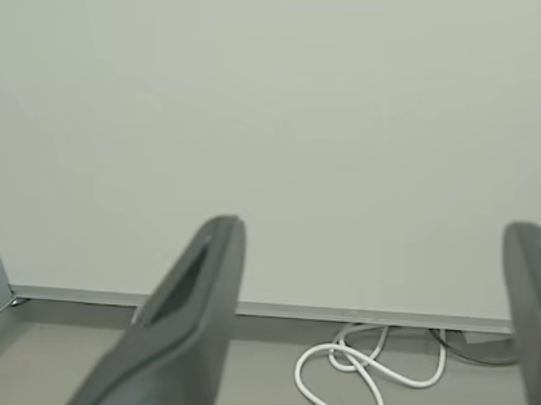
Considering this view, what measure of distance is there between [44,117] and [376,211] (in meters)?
0.419

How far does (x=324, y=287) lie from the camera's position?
830mm

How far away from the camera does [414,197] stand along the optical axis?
0.732 m

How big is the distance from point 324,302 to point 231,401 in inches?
6.58

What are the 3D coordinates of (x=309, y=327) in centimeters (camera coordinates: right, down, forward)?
(5.5, 18.0, 93.9)

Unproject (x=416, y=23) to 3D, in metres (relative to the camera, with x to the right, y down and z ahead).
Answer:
(0.144, -0.179, 0.642)

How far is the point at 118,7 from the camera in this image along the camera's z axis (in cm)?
74.6

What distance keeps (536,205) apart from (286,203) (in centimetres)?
29.0

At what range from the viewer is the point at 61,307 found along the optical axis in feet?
3.537

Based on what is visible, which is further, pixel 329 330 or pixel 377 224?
pixel 329 330

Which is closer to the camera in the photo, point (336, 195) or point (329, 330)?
point (336, 195)

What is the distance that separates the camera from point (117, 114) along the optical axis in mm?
812

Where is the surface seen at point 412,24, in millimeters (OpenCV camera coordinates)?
(141, -178, 645)

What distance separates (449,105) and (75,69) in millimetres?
431

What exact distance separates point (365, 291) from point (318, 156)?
0.618 ft

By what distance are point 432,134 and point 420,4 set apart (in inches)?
5.41

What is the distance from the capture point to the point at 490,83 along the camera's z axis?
64.4 centimetres

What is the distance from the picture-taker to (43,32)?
79.2 cm

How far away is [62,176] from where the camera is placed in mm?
883

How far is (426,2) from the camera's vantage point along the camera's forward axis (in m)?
0.631
